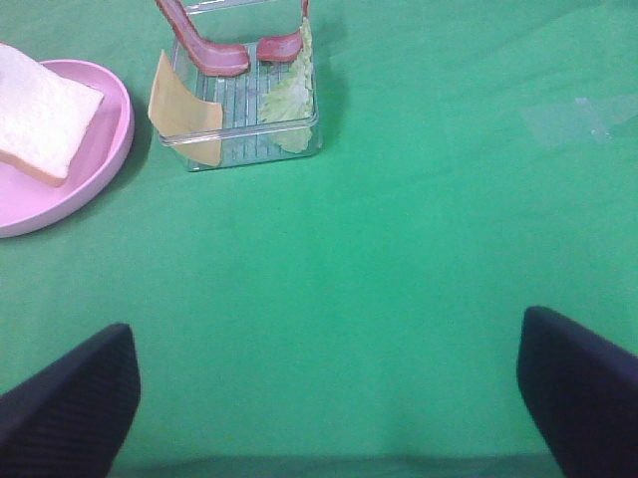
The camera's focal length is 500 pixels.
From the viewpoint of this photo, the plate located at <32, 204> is 44 cm away.
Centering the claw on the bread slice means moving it 24 cm to the left and 0 cm up.
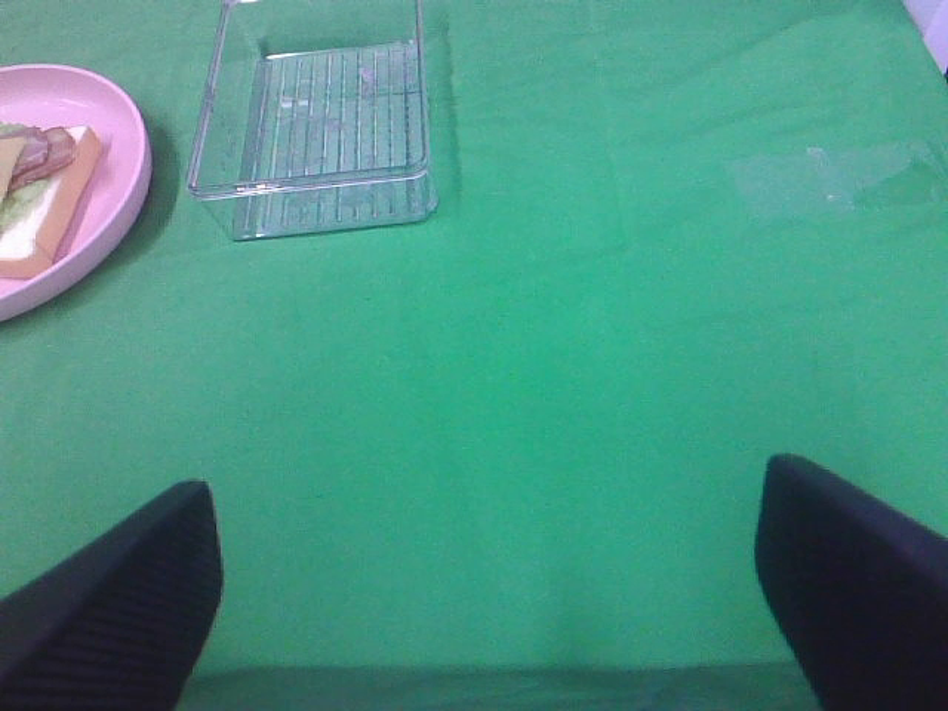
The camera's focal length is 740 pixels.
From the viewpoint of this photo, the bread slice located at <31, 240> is 42 cm away.
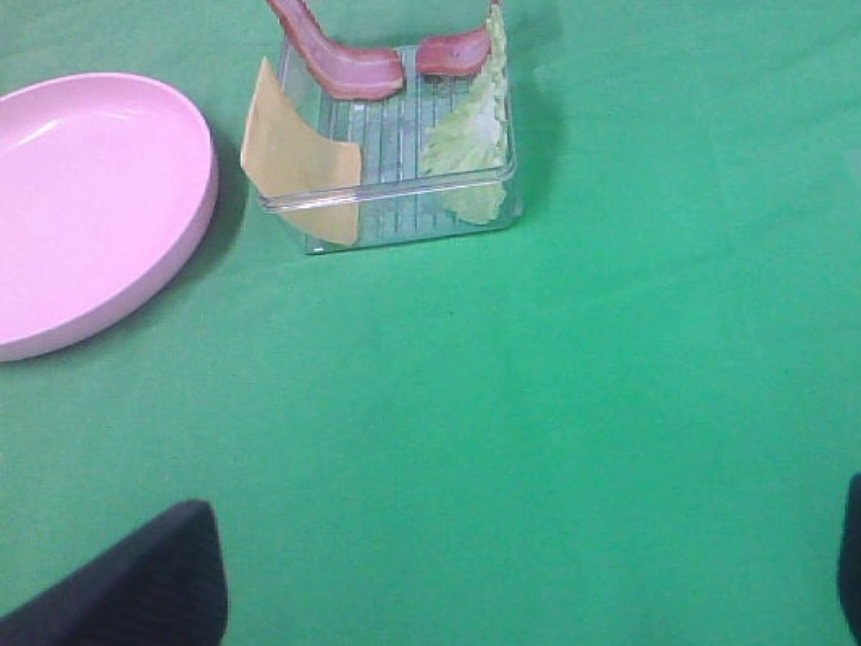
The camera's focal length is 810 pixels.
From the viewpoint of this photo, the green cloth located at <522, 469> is 36 cm away.
